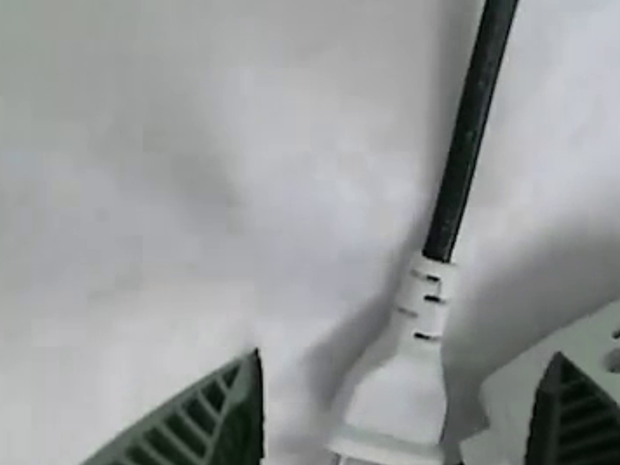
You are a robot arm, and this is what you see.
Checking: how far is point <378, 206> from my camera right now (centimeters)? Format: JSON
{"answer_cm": 14.1}
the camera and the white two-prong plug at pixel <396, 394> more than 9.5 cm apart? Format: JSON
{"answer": true}
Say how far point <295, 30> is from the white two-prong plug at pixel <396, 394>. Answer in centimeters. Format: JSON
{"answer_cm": 6.6}
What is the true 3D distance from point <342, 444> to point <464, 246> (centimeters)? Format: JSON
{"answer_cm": 4.2}
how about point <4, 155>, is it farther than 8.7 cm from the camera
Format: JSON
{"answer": true}
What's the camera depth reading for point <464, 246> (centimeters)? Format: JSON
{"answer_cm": 14.4}
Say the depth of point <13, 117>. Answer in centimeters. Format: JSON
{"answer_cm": 13.4}
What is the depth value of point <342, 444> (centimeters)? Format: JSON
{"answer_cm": 14.0}
